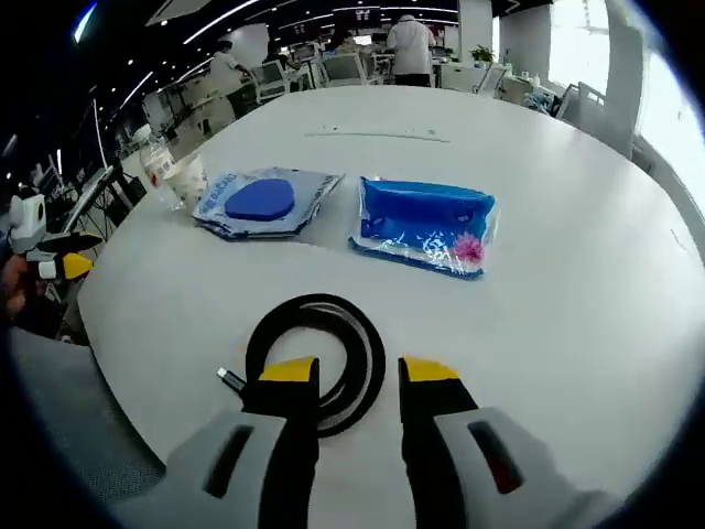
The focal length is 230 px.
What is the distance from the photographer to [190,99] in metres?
3.127

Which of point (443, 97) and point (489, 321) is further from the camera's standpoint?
point (443, 97)

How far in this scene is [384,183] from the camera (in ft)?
0.705

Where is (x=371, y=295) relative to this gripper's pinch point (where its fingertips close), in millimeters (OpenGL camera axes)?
(1, 26, -62)

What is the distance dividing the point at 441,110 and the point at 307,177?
45.2cm

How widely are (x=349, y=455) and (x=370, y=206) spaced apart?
0.210 metres

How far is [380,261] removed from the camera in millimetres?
211

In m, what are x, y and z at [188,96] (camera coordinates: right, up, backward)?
(-3.595, 3.523, -3.064)

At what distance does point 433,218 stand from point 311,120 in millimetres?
467

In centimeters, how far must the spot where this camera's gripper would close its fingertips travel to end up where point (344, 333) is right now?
4.3

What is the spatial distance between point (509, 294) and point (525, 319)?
2.7cm

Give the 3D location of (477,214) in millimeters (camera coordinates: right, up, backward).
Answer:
(114, 43, -196)

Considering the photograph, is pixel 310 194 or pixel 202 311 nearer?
pixel 202 311

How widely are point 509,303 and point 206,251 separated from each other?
33.2 centimetres

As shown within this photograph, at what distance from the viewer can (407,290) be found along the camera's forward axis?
7.46 inches

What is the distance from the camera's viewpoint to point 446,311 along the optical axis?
6.80 inches

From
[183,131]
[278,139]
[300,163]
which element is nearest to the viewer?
[300,163]

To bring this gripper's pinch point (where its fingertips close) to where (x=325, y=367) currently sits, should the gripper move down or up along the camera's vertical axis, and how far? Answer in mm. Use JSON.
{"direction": "down", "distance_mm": 22}

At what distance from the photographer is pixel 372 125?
43.5 cm

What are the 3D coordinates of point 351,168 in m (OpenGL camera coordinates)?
(-0.006, 0.135, -0.323)

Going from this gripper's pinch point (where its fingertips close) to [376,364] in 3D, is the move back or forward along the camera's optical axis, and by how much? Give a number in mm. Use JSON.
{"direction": "forward", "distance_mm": 19}

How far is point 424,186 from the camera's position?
205 millimetres

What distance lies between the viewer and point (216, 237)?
0.263 metres

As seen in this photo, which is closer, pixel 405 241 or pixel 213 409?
pixel 213 409

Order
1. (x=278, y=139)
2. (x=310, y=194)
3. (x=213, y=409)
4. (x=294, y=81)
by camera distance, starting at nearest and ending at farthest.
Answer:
(x=213, y=409)
(x=310, y=194)
(x=278, y=139)
(x=294, y=81)

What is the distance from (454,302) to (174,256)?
34.4 cm

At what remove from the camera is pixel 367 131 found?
1.345ft
